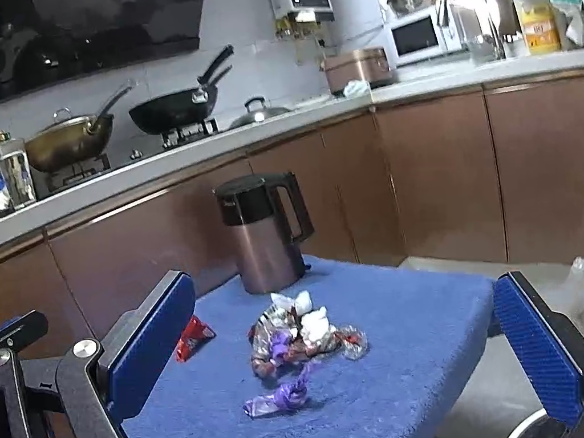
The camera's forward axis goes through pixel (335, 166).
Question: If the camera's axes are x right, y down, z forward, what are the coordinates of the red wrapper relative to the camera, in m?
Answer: (-0.266, 0.291, 0.547)

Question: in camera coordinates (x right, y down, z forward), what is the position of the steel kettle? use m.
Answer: (-0.156, 0.176, 0.711)

